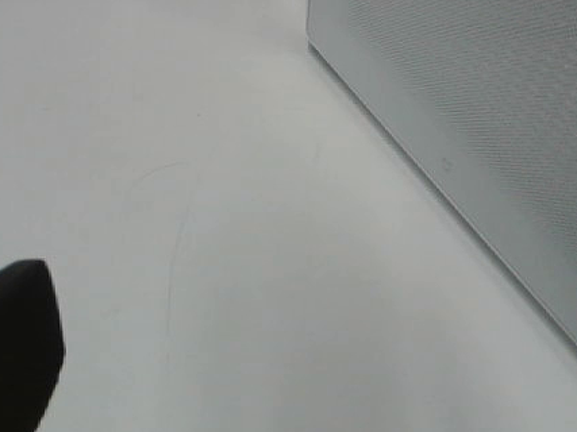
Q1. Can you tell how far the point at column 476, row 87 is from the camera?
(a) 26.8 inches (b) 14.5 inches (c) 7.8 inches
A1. (b) 14.5 inches

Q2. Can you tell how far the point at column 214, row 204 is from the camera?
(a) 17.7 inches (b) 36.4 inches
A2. (a) 17.7 inches

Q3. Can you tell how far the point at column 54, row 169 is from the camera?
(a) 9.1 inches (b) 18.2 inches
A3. (b) 18.2 inches

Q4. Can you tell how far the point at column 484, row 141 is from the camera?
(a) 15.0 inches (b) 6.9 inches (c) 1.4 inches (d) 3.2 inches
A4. (a) 15.0 inches

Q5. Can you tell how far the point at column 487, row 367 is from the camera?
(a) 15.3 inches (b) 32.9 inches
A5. (a) 15.3 inches

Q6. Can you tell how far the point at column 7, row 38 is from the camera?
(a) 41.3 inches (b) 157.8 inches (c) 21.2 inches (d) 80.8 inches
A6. (c) 21.2 inches

